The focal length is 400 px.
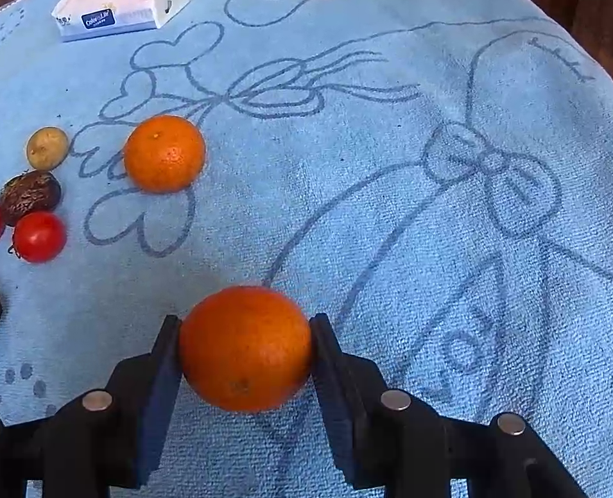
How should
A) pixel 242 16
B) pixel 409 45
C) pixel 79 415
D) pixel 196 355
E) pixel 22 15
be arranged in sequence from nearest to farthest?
pixel 79 415
pixel 196 355
pixel 409 45
pixel 242 16
pixel 22 15

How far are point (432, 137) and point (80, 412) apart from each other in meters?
0.189

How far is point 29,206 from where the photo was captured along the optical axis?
0.165m

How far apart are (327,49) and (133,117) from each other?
138 mm

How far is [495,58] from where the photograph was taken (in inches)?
8.22

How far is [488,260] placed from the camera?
150mm

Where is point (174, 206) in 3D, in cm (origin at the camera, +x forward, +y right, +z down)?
(18.0, -6.2, -2.0)

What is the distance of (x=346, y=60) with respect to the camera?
23.5 cm

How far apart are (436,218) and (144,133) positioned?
138mm

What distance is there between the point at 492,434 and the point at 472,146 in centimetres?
14.7

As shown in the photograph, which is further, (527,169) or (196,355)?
(527,169)

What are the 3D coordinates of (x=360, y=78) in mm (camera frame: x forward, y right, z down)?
(223, 35, -102)

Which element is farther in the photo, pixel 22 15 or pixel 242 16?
pixel 22 15

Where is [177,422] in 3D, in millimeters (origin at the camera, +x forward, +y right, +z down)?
(126, -44, 63)

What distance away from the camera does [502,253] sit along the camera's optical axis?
0.491 feet

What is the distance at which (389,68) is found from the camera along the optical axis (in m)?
0.226

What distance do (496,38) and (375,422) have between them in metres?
0.261

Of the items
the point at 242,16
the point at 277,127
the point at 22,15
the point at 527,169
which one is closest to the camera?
the point at 527,169

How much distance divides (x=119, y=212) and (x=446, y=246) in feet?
0.506

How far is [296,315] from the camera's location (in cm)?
11.2

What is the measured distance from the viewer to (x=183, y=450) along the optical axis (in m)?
0.120

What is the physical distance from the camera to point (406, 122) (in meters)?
0.199

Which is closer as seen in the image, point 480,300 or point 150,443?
point 150,443
